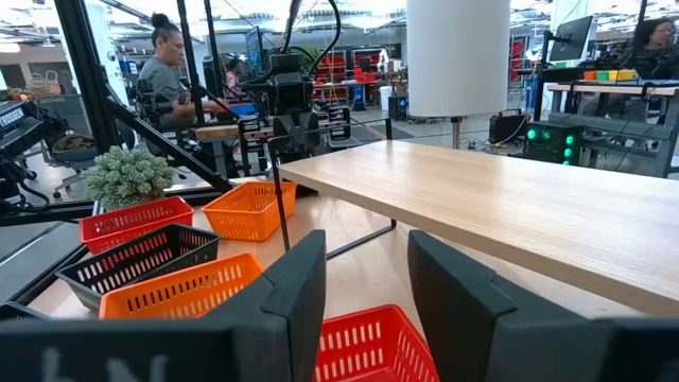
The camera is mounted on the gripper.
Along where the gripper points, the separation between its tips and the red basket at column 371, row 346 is 5.0in.
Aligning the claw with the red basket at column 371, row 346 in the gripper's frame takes 0.6in to the right and 6.5in down.
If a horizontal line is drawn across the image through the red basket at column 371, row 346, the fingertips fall above it.
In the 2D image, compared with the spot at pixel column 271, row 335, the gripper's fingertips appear higher.
